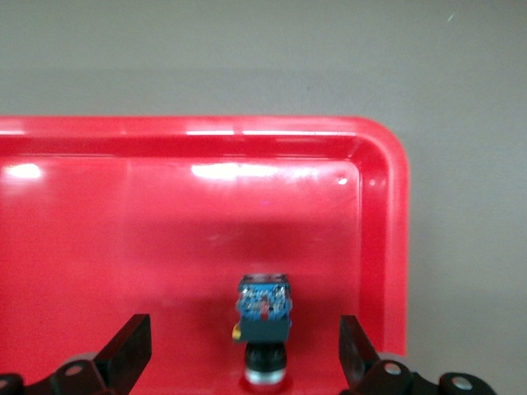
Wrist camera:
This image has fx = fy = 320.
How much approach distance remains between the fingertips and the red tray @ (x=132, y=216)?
3.0 inches

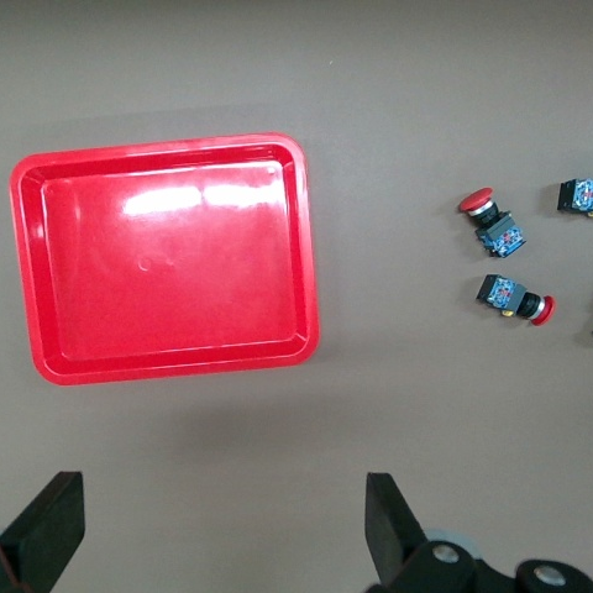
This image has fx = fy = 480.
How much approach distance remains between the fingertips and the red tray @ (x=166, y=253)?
16.2 inches

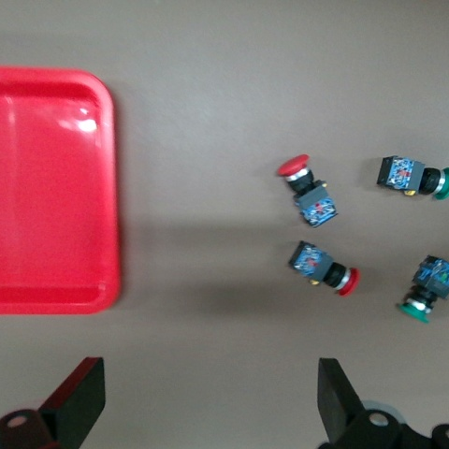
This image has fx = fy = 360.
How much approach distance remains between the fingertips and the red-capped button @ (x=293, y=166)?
9.4 inches

